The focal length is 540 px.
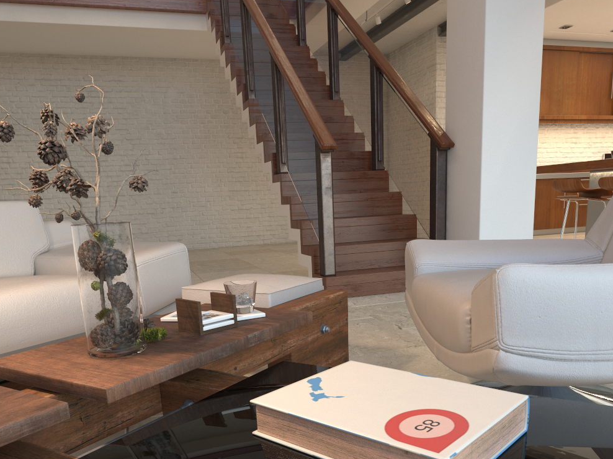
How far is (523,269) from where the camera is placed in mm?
1170

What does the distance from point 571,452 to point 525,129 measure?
346cm

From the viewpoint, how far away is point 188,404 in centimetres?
115

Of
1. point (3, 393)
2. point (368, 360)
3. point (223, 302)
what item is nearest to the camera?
point (3, 393)

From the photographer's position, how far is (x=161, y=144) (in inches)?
344

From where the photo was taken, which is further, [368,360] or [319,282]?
[368,360]

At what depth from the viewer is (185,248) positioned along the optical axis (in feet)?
8.62

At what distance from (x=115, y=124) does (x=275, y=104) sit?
4.62m

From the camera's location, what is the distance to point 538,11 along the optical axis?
3800 millimetres

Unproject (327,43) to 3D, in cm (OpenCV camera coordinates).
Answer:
(22, -190, 611)

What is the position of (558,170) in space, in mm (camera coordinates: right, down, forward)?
(2402, -553, 5351)

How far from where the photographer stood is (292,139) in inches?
177

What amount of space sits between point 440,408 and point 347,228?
3.65 meters

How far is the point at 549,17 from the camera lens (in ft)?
24.5

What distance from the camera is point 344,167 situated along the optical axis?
5135mm

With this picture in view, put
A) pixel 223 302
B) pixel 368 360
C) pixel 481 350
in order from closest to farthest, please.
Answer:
pixel 481 350
pixel 223 302
pixel 368 360

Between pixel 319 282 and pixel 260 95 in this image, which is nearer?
pixel 319 282

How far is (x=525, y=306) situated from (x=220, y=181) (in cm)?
815

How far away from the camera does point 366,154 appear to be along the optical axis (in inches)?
205

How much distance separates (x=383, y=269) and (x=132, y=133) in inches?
228

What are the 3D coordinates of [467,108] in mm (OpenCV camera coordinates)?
(1088, -803, 3868)

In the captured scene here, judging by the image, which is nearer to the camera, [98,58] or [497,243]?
[497,243]

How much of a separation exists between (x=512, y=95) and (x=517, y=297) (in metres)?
2.94
